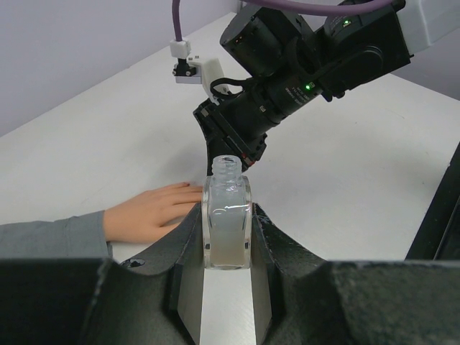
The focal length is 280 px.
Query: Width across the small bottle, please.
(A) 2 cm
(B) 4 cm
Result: (A) 2 cm
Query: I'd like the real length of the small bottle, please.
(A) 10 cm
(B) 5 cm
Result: (B) 5 cm
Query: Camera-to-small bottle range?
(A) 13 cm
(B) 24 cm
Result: (A) 13 cm
